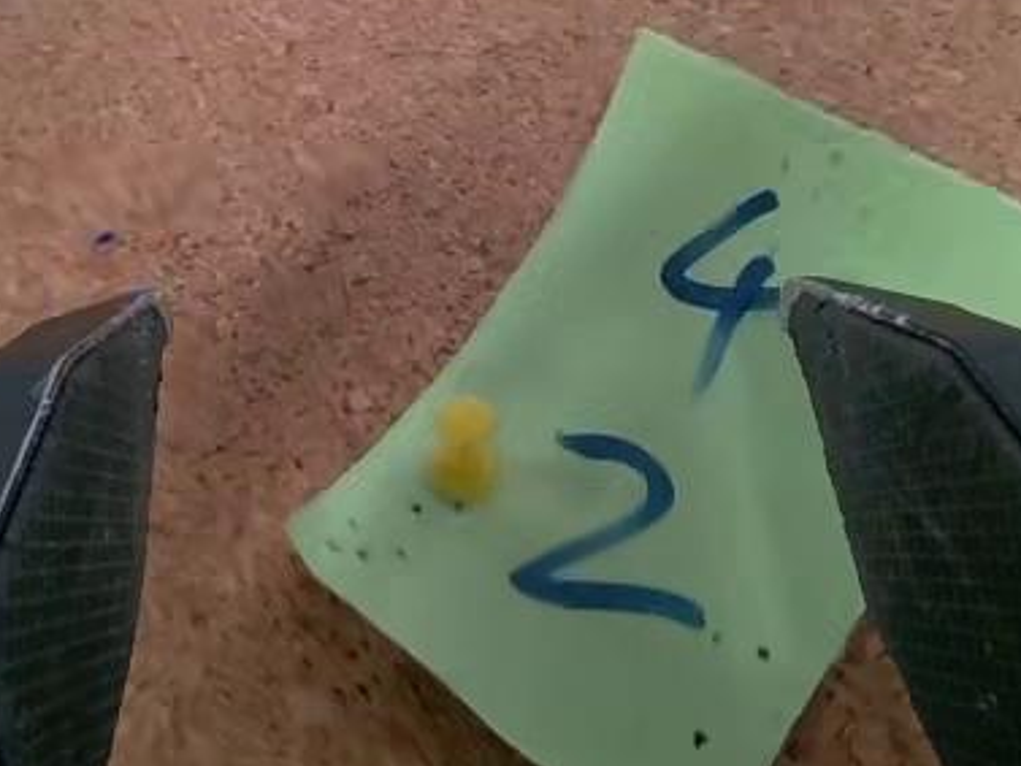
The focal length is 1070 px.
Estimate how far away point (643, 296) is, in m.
0.129
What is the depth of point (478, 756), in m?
0.105
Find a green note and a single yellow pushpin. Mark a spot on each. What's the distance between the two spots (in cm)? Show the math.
Green note: pixel (716, 434), depth ≈ 11.8 cm
Single yellow pushpin: pixel (464, 445), depth ≈ 11.9 cm
Gap across the image ≈ 2.8 cm
Depth gap = 11.9 - 11.8 = 0.1 cm
Straight-line distance = sqrt(gap across the image^2 + depth gap^2) = sqrt(2.8^2 + 0.1^2) = 2.8 cm
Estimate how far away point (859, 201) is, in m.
0.131
